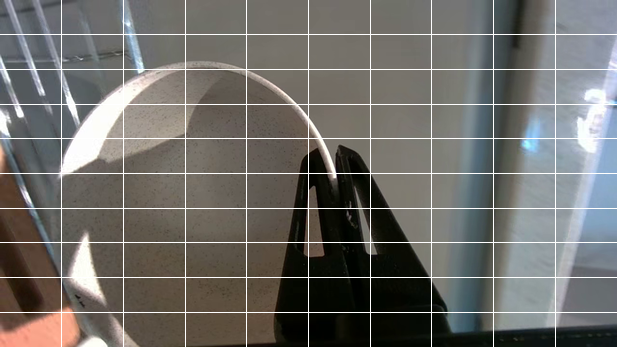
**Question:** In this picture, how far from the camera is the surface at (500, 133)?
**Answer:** 233 millimeters

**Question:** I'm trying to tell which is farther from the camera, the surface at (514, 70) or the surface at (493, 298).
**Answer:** the surface at (493, 298)

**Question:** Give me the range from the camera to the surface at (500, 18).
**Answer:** 210 millimeters

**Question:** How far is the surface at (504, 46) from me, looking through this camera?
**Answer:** 215 millimeters

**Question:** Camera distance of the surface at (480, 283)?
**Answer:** 282 millimeters

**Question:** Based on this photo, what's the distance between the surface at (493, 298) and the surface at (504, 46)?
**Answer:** 204 millimeters

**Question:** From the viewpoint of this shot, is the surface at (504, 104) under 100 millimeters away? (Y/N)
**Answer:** N

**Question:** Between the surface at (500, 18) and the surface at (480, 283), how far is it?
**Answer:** 217 millimeters

